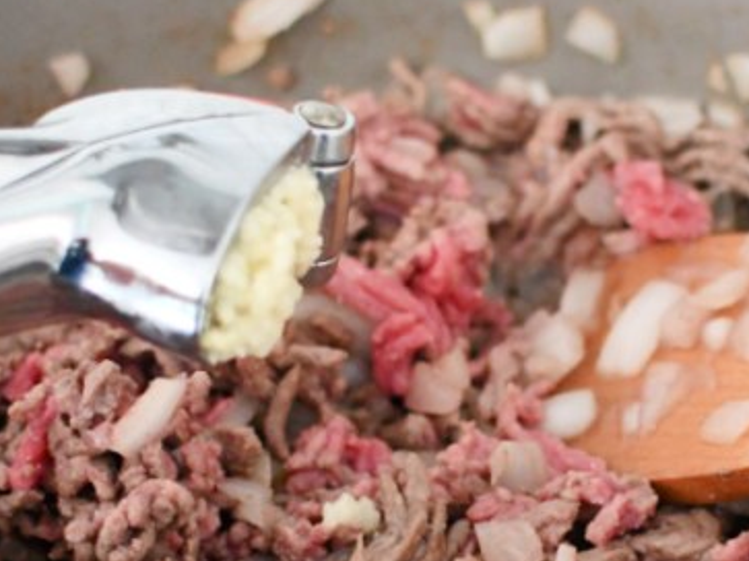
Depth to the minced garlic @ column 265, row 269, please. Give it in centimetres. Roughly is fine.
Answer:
47 centimetres
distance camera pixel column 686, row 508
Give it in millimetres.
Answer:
581 millimetres
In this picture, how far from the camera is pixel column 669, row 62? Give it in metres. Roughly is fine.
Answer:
0.64 metres
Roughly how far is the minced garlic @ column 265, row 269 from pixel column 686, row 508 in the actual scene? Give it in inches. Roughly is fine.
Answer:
5 inches
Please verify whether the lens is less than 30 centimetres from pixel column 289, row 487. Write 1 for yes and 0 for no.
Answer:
0
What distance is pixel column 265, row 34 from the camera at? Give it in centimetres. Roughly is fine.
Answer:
63 centimetres
